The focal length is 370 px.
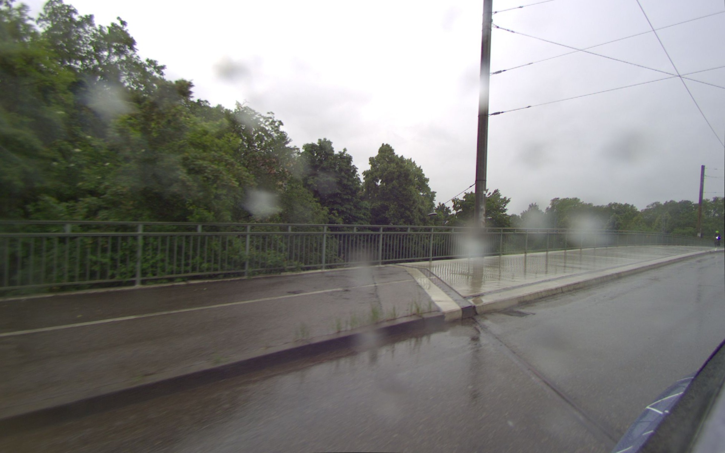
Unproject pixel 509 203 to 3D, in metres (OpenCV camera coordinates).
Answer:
(22.71, -2.68, 55.88)

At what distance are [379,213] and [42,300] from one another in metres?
39.8

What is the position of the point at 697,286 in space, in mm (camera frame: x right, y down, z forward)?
(8933, 1628, 9852)

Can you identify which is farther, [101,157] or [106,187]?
[101,157]

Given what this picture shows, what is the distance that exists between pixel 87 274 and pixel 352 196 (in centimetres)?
3042

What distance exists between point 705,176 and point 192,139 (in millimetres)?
69617

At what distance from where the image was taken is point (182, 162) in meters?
8.60

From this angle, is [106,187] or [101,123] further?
[101,123]

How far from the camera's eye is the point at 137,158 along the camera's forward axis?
768 cm

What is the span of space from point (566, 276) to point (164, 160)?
10318 mm

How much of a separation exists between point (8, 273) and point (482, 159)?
50.0ft

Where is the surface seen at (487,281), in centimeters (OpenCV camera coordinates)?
(307, 135, 885)

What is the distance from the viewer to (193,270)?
809 centimetres

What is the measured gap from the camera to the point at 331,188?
36.6 metres

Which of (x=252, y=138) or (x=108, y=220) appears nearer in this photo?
(x=108, y=220)

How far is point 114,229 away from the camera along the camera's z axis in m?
7.40

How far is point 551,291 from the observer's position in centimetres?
851

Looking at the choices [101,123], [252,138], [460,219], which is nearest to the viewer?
[101,123]

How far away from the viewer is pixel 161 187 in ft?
26.6

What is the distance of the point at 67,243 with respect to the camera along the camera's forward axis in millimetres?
7906

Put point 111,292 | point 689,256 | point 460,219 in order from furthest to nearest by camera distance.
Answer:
point 460,219 > point 689,256 > point 111,292

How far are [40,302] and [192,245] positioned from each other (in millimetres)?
2856

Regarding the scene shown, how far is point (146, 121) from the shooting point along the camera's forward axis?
25.6 ft
